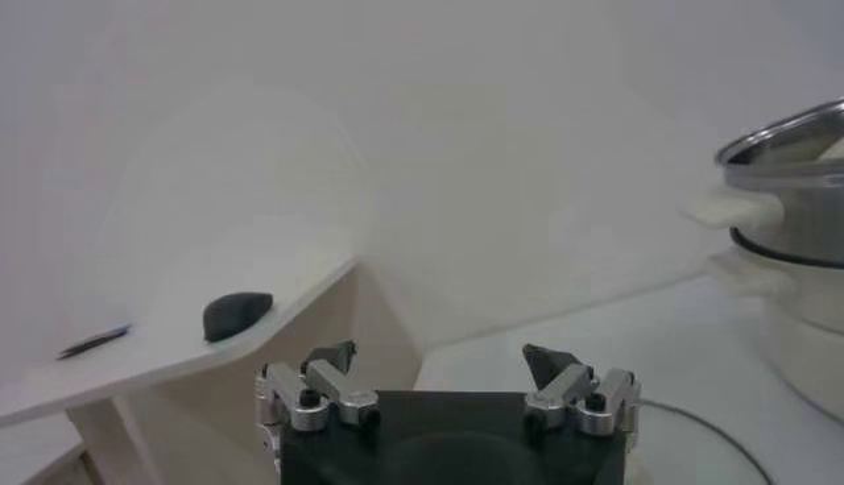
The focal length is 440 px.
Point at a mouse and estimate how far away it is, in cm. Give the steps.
Location: (235, 310)
Endpoints: (203, 324), (272, 301)
Span in pixels = √((272 − 203)² + (324 − 301)²) = 73 px
Physical span ≈ 8.4 cm
Distance from the camera = focal length × physical span ÷ span in pixels = 440 × 8.4 ÷ 73 = 50.6 cm
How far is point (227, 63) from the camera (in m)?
0.693
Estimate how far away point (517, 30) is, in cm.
61.1
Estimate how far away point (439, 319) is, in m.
0.757
